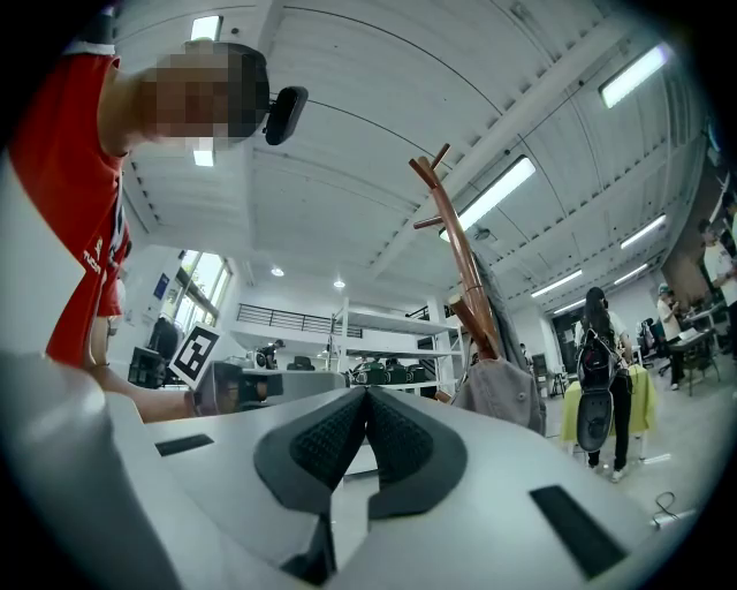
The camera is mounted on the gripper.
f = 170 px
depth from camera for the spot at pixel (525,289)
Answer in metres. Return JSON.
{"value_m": 3.65}

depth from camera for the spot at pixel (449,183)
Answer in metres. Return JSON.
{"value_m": 1.50}

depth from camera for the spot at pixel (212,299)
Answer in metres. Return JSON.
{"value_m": 3.84}

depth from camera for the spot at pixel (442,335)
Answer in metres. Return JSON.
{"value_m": 3.05}

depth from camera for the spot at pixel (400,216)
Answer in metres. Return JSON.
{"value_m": 2.04}

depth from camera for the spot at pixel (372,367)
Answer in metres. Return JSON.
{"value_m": 2.04}

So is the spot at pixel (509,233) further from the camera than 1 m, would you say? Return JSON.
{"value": true}

